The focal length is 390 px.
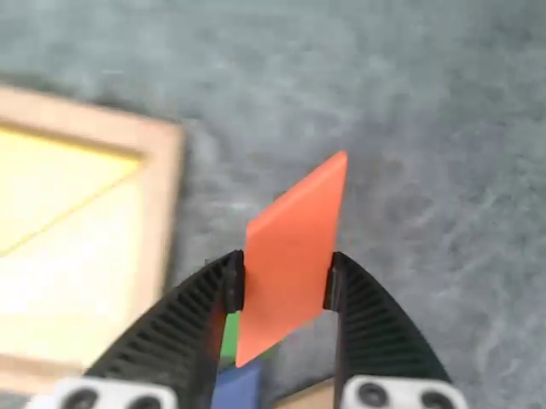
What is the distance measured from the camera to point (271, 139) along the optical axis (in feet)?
0.47

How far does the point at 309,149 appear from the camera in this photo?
0.15 m

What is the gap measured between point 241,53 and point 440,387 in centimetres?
11.4

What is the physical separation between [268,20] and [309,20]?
1.4 cm

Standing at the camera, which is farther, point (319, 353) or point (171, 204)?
point (319, 353)

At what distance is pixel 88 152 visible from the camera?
0.14m

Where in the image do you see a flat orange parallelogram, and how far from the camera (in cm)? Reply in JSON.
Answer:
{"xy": [289, 248], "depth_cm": 11.7}

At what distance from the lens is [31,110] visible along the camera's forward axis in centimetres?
13.0

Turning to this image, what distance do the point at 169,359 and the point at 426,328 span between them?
0.12 metres

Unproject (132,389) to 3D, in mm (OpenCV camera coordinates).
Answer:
(-25, 35, 72)

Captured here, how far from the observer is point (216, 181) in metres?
0.15

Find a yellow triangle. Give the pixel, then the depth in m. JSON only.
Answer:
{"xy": [51, 178], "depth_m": 0.139}

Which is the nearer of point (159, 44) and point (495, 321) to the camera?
point (159, 44)

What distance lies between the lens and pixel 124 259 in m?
0.15

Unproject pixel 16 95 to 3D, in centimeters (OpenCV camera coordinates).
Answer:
(-8.3, -3.5, 12.8)

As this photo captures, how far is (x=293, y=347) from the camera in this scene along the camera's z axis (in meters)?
0.17

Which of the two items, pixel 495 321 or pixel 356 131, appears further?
pixel 495 321

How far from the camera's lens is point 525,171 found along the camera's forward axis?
15.0 cm

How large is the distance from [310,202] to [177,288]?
44 millimetres
